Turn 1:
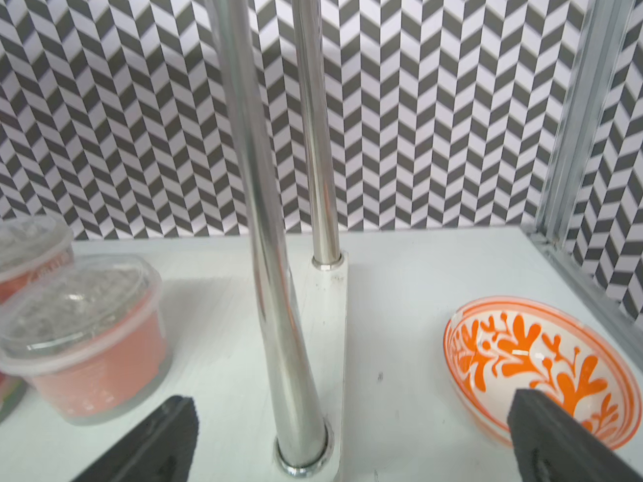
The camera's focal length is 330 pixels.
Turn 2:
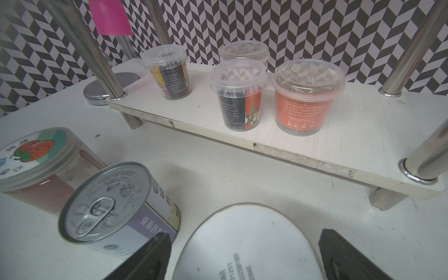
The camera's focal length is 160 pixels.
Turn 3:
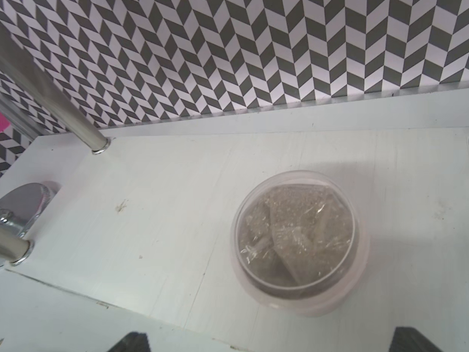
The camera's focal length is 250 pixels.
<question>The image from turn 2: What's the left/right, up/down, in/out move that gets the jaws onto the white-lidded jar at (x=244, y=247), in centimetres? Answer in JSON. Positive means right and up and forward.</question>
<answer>{"right_cm": 0.1, "up_cm": -0.4, "forward_cm": -0.4}</answer>
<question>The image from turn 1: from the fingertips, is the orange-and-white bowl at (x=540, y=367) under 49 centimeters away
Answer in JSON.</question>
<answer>{"result": true}</answer>
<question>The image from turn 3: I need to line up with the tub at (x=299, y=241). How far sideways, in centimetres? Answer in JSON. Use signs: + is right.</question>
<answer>{"right_cm": 1.9}</answer>
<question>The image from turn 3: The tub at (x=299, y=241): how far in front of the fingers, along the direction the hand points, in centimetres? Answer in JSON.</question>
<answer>{"result_cm": 5.0}</answer>
